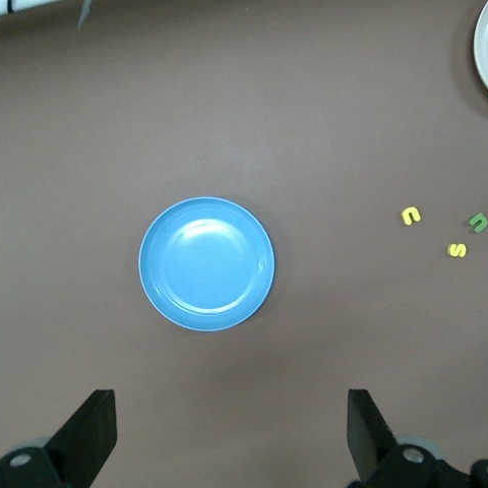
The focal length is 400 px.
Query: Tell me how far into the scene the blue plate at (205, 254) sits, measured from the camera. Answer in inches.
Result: 23.3 in.
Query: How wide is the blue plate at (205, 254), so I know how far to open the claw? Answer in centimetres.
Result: I'd put it at 19.8 cm.
